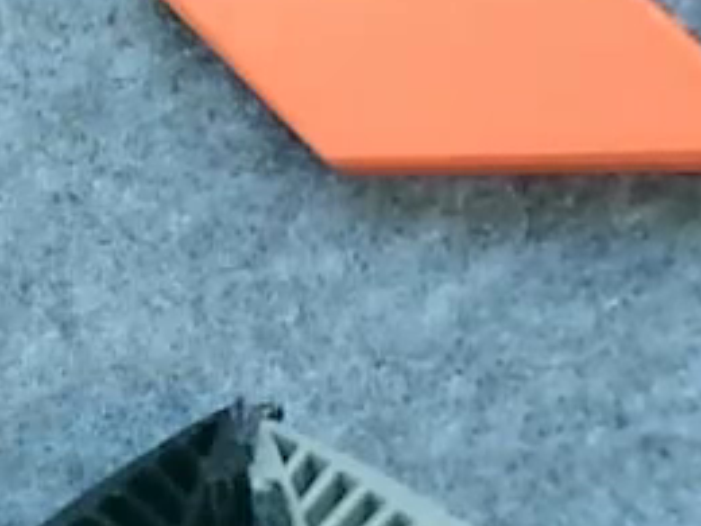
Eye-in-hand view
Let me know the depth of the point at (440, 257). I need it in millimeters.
135

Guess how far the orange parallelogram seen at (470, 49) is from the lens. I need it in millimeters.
125

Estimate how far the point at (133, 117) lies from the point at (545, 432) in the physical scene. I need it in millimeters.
59

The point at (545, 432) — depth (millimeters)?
131

